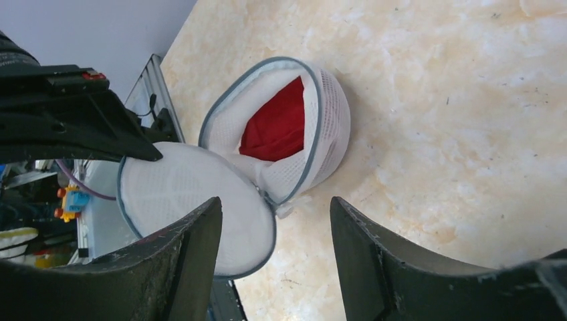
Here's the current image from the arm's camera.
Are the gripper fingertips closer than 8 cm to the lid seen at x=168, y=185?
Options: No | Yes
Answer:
No
